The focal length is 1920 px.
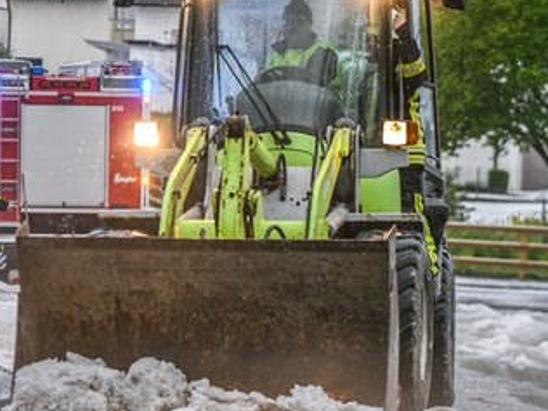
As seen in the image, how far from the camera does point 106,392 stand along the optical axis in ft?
36.3

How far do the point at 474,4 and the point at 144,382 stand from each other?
3650cm

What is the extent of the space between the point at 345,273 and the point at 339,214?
1086 mm

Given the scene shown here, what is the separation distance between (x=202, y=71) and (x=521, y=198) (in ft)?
163

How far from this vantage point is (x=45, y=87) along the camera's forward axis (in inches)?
1193

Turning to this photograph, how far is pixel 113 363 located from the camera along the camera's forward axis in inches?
447

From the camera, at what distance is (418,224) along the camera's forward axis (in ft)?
39.7

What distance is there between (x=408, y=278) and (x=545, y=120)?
119 ft

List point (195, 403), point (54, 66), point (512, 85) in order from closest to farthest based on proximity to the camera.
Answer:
point (195, 403)
point (512, 85)
point (54, 66)

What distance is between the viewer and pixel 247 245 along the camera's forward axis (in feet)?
36.4

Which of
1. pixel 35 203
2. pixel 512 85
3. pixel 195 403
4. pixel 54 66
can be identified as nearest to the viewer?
pixel 195 403

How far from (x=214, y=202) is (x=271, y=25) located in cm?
170

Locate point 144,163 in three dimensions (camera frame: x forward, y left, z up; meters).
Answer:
(13.40, 0.90, 0.29)

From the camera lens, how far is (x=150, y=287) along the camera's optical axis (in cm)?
1124

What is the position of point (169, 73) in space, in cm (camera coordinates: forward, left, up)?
(5733, 313, 393)

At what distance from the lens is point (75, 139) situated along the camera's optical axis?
3006 centimetres

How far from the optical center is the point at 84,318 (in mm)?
11332

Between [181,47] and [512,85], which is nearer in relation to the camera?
[181,47]

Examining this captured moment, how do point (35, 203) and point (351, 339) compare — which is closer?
point (351, 339)

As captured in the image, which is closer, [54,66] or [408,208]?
[408,208]

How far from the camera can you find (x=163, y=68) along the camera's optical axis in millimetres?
56862

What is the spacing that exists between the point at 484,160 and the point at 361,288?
55506 millimetres

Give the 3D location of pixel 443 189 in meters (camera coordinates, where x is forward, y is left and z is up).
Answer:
(15.28, -1.34, 0.12)
